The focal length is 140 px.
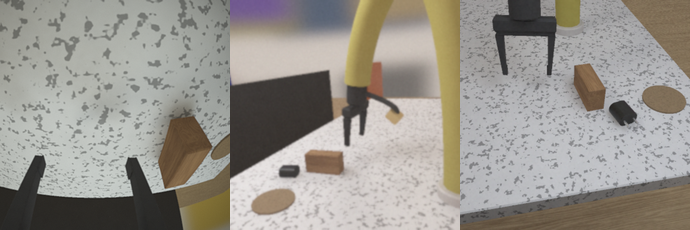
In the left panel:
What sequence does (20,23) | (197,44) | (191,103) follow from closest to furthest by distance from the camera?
(20,23)
(197,44)
(191,103)

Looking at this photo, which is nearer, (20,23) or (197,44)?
(20,23)

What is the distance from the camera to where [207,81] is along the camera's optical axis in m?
0.130

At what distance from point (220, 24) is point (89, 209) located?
0.690 m

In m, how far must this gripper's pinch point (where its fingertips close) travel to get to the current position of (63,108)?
0.056

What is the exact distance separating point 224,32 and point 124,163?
0.212 meters

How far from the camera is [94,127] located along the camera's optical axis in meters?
0.155

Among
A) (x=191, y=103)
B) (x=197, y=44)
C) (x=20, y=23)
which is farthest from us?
(x=191, y=103)

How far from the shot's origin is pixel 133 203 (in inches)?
21.94

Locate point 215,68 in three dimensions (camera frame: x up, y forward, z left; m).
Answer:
(0.047, 0.121, -0.109)

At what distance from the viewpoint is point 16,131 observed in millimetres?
148

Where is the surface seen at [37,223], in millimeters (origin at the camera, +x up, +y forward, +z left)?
(-486, 433, 313)

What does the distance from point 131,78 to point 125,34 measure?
0.039 metres

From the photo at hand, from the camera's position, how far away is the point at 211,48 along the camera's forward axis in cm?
10.7

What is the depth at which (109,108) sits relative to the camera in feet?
0.460

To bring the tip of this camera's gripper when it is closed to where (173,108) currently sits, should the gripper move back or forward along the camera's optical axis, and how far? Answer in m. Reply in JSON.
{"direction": "forward", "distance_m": 0.028}

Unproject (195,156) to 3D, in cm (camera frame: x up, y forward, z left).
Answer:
(-4.0, 12.6, -8.3)

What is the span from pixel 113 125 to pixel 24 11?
0.456 feet

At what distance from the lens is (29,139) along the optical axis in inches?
6.30

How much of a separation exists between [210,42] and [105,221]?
0.652 meters

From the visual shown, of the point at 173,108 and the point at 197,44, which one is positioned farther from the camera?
the point at 173,108

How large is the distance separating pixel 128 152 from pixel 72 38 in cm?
15.4

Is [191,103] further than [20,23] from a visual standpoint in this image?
Yes

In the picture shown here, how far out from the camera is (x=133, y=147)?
0.185 metres

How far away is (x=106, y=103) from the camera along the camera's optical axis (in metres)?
0.136

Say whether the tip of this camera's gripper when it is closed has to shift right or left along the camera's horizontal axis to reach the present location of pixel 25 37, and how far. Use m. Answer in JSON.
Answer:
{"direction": "left", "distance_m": 0.043}

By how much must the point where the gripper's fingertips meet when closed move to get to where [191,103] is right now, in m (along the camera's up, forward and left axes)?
(0.055, 0.026, -0.114)
